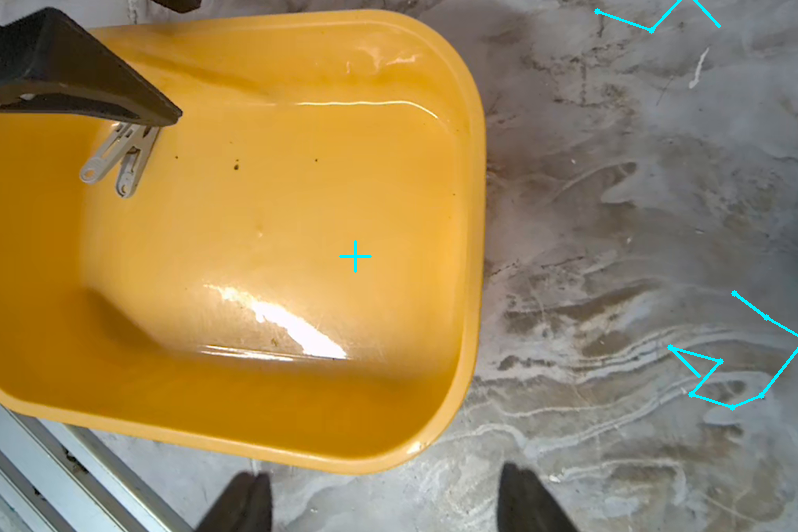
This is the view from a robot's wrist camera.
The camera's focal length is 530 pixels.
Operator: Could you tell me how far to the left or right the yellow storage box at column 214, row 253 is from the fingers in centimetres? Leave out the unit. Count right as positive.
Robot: -9.5
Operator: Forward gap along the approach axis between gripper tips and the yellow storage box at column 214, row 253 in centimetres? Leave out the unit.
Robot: 17.9
